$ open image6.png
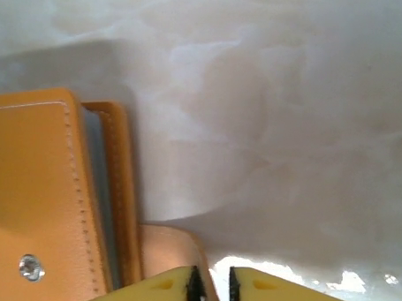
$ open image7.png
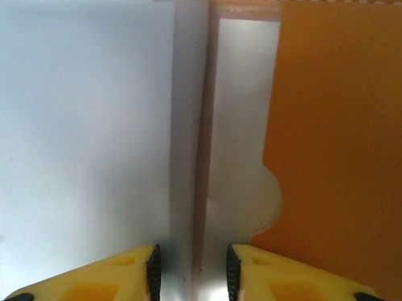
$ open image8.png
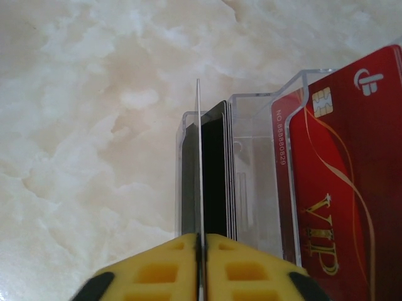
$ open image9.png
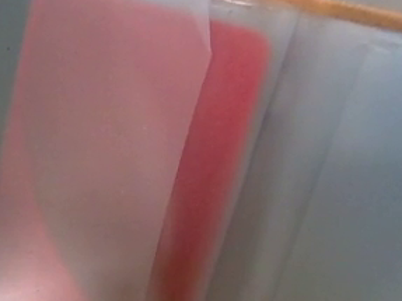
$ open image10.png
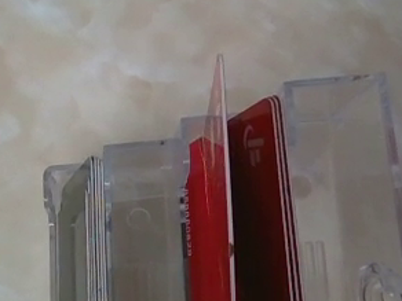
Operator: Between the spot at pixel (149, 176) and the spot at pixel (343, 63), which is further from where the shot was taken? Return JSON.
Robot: {"answer": "spot at pixel (343, 63)"}
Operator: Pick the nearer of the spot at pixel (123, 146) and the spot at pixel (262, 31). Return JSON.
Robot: {"answer": "spot at pixel (123, 146)"}
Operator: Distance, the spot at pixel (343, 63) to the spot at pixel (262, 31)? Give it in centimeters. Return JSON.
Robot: {"answer_cm": 3.7}
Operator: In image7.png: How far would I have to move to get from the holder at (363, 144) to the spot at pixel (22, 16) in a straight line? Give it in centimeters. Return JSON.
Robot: {"answer_cm": 8.5}
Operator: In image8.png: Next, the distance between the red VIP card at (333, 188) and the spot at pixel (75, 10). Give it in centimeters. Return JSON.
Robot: {"answer_cm": 21.4}
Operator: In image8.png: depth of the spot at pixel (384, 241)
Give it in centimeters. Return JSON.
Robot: {"answer_cm": 7.6}
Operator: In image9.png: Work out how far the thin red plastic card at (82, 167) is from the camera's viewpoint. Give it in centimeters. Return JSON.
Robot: {"answer_cm": 8.3}
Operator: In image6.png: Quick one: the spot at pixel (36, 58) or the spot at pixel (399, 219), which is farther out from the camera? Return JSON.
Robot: {"answer": "spot at pixel (36, 58)"}
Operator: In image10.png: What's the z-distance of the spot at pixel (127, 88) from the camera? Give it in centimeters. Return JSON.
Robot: {"answer_cm": 22.5}
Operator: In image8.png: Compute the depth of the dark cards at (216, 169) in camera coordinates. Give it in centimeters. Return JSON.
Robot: {"answer_cm": 11.5}
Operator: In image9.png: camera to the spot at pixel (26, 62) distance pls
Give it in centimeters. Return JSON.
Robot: {"answer_cm": 8.3}
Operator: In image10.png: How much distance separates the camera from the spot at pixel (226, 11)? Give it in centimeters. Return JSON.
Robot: {"answer_cm": 23.2}
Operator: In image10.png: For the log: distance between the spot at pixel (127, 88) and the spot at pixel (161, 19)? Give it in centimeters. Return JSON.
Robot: {"answer_cm": 3.4}
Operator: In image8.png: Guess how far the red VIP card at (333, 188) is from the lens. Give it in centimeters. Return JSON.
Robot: {"answer_cm": 9.2}
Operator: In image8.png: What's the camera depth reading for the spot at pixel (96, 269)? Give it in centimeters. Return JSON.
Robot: {"answer_cm": 14.7}
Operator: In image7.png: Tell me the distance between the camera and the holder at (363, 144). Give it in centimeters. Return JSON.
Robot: {"answer_cm": 7.2}
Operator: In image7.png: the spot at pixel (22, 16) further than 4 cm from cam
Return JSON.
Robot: {"answer": true}
